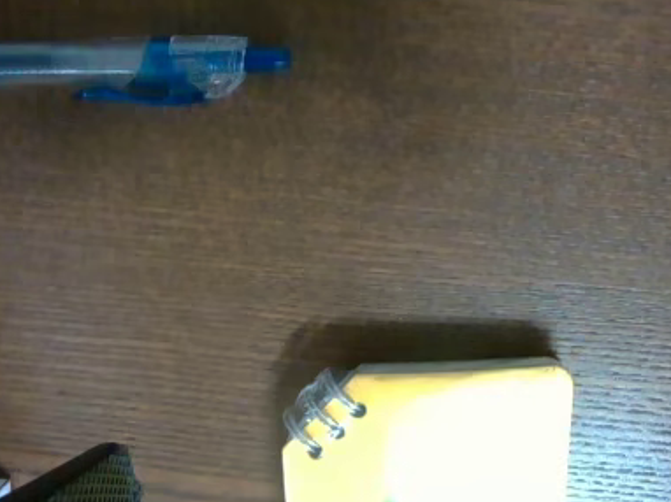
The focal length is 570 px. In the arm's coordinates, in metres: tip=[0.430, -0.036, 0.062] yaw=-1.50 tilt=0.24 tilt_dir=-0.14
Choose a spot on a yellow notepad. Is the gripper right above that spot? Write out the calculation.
Yellow notepad: at (425, 450)
Going straight down, the gripper lands at: (399, 337)
Offset right in the image ≈ 0.006 m
Offset up in the image ≈ -0.027 m
Image right, in the arm's axes = (cos(yaw), sin(yaw)) = (cos(-1.50), sin(-1.50)) = (0.071, -0.997)
Image up, in the arm's axes = (-sin(yaw), cos(yaw)) = (0.997, 0.071)
Move = offset right × image right + offset up × image up = 0.006 × (0.071, -0.997) + (-0.027) × (0.997, 0.071) = (-0.026, -0.008) m
Target = tip + move = (0.430, -0.036) + (-0.026, -0.008) = (0.404, -0.044) m
Distance to move = √((-0.026)² + (-0.008)²) = 0.027 m
Lined up (within 0.02 m)? 0.027 ≥ 0.02, so no
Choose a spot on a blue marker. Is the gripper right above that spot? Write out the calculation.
Blue marker: at (160, 71)
Going straight down, the gripper lands at: (399, 337)
Offset right in the image ≈ -0.059 m
Offset up in the image ≈ 0.072 m
Image right, in the arm's axes = (cos(yaw), sin(yaw)) = (cos(-1.50), sin(-1.50)) = (0.071, -0.997)
Image up, in the arm's axes = (-sin(yaw), cos(yaw)) = (0.997, 0.071)
Move = offset right × image right + offset up × image up = -0.059 × (0.071, -0.997) + 0.072 × (0.997, 0.071) = (0.068, 0.064) m
Target = tip + move = (0.430, -0.036) + (0.068, 0.064) = (0.498, 0.028) m
Distance to move = √(0.068² + 0.064²) = 0.093 m
Lined up (within 0.02 m)? 0.093 ≥ 0.02, so no
